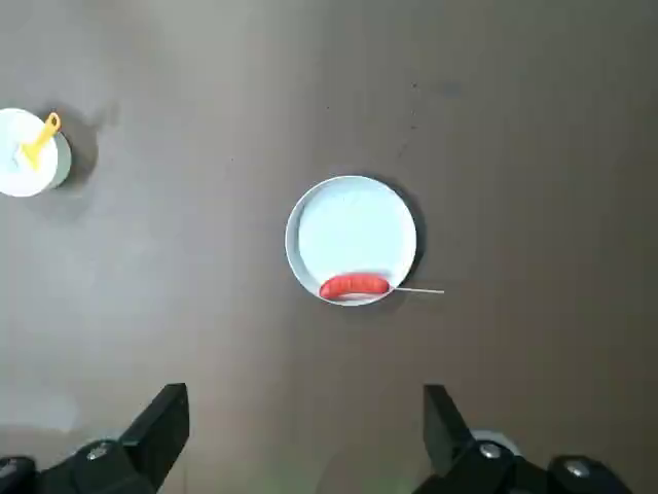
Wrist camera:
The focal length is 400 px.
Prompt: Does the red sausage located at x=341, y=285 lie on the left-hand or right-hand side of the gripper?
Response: Right, I think.

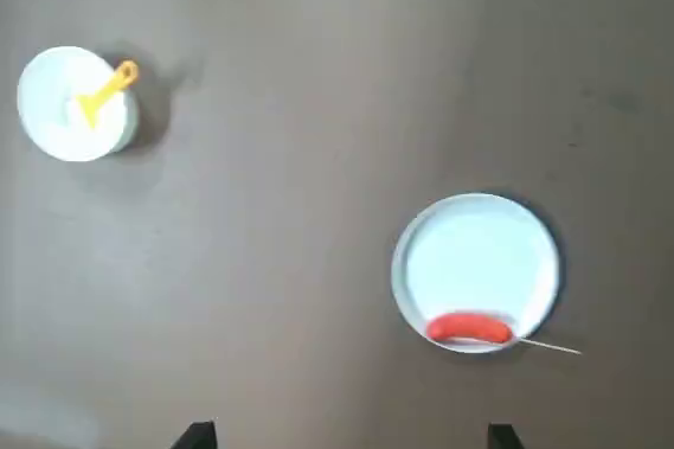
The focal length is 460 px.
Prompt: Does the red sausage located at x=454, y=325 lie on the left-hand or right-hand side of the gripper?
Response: Right, I think.

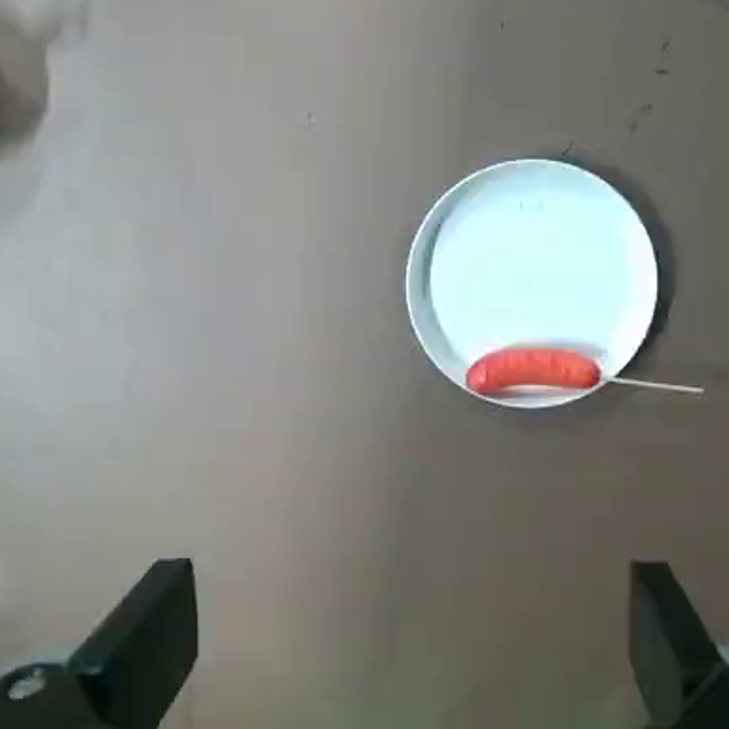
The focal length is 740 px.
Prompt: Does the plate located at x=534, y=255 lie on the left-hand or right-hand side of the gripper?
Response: Right, I think.

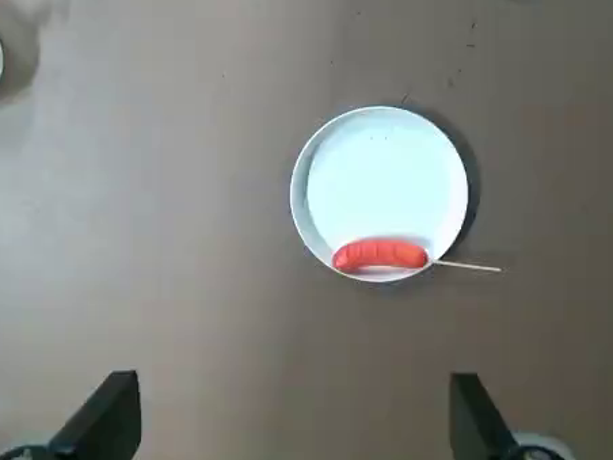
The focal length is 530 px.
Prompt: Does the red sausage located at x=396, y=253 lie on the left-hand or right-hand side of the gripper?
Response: Right, I think.

